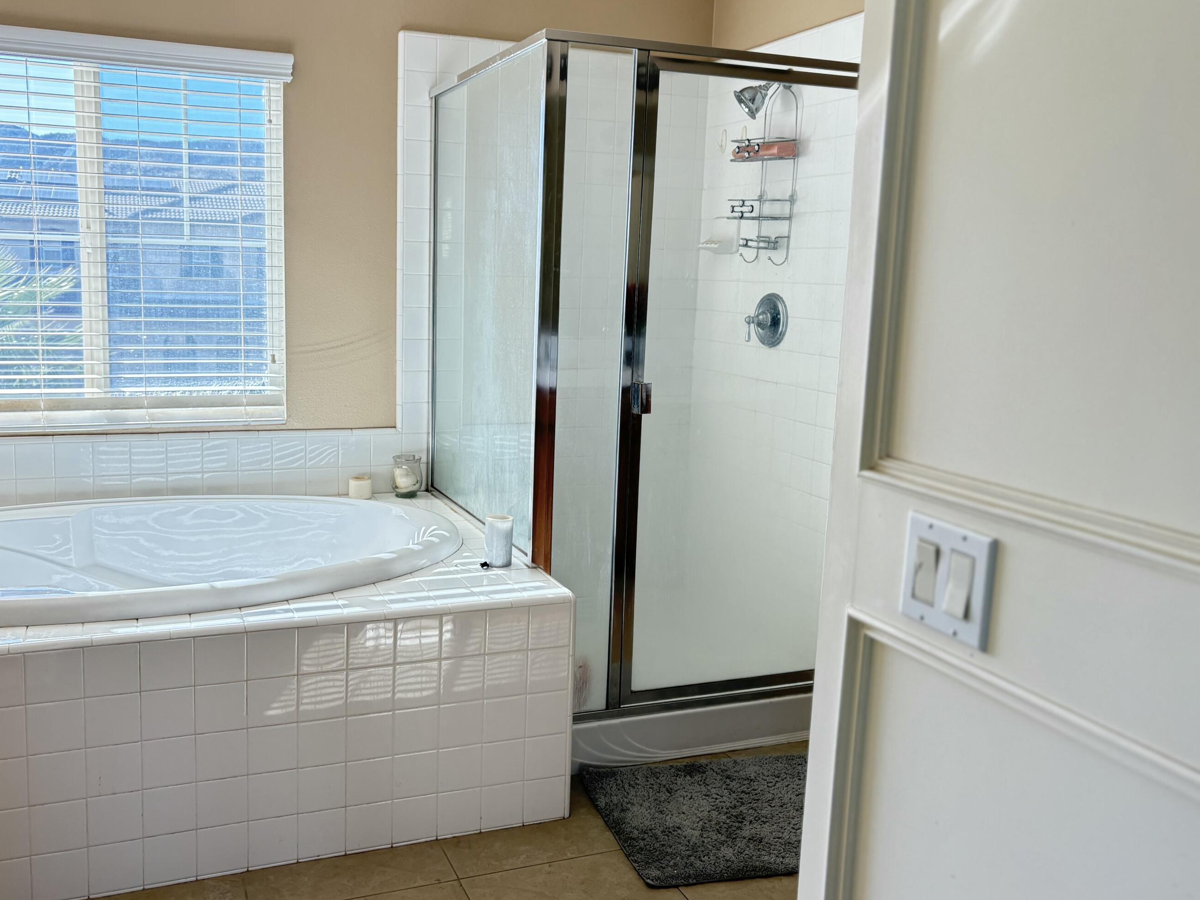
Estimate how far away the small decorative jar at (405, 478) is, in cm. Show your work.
Endpoints: (407, 452), (407, 498)
True span: about 15.4 cm
Span in the image = 498 - 452 = 46 px
Focal length: about 1030 px
Depth = focal length * true span / span in the image = 1030 * 15.4 / 46 = 344.8 cm
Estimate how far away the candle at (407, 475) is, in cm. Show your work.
Endpoints: (407, 452), (407, 498)
True span: about 15.5 cm
Span in the image = 498 - 452 = 46 px
Depth = focal length * true span / span in the image = 1030 * 15.5 / 46 = 347.1 cm
